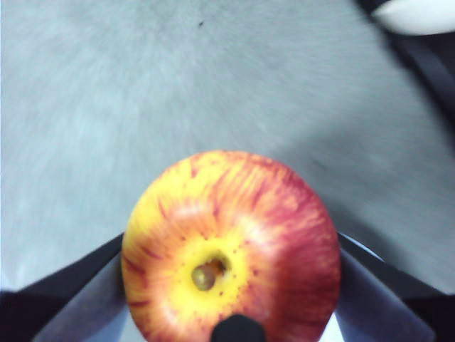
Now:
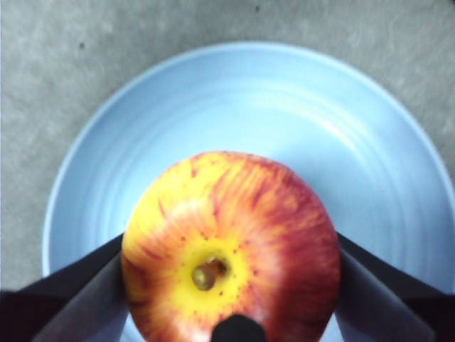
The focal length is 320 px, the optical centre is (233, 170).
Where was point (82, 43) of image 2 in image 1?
hidden
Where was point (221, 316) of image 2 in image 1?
moved
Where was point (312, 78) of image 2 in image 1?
hidden
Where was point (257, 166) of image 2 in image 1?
moved
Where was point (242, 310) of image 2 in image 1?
moved
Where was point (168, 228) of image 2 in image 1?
moved
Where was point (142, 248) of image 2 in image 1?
moved
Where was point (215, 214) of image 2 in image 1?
moved
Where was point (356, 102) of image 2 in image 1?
hidden
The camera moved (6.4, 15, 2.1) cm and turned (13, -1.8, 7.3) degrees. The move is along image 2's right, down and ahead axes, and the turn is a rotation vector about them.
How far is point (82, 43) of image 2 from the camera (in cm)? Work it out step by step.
Match in image 1: hidden, so can't triangulate
Depth by eye ≈ 21.6 cm
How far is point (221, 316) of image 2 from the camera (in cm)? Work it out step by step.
Match in image 1: it moved, so can't triangulate
Depth by eye ≈ 8.2 cm
